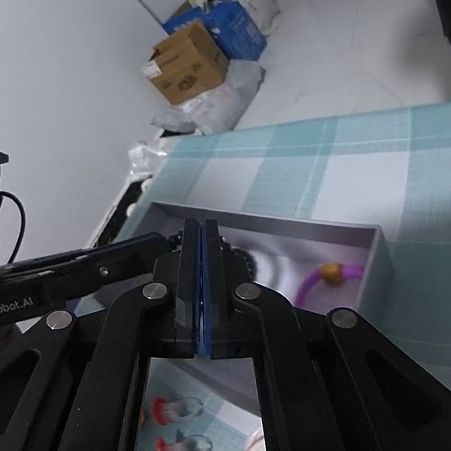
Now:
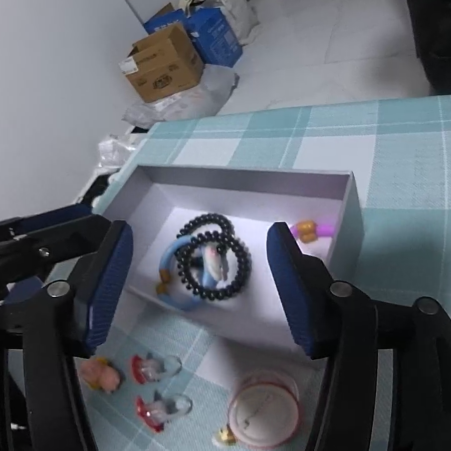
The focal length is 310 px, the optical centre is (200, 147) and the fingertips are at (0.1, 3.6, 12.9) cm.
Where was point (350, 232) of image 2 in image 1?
[378, 279]
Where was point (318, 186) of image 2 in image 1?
[342, 236]
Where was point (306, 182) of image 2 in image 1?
[329, 231]
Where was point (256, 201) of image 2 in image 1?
[280, 243]
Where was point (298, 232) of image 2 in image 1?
[322, 276]
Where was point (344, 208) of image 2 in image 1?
[371, 258]
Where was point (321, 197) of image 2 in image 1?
[347, 244]
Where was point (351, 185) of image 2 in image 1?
[378, 235]
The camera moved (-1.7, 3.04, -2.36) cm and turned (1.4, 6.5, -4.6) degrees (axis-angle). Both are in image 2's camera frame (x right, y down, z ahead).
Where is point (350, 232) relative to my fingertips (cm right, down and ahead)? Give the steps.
In image 1: (378, 279)
Lens distortion: too large to triangulate
Estimated depth ≈ 14.7 cm
Right of the camera ≈ 8.0 cm
Down from the camera ≈ 4.5 cm
Offset = (right, down, depth) - fingertips = (8.0, 4.5, 14.7) - (0.1, 3.6, 12.9) = (7.9, 0.9, 1.8) cm
Between the fingers? no
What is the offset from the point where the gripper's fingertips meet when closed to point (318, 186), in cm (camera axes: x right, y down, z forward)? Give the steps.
In image 1: (342, 236)
Lens distortion: too large to triangulate
Estimated depth ≈ 16.8 cm
Right of the camera ≈ 6.8 cm
Down from the camera ≈ 2.2 cm
Offset = (right, down, depth) - fingertips = (6.8, 2.2, 16.8) - (0.1, 3.6, 12.9) = (6.7, -1.4, 3.9) cm
Between the fingers? no
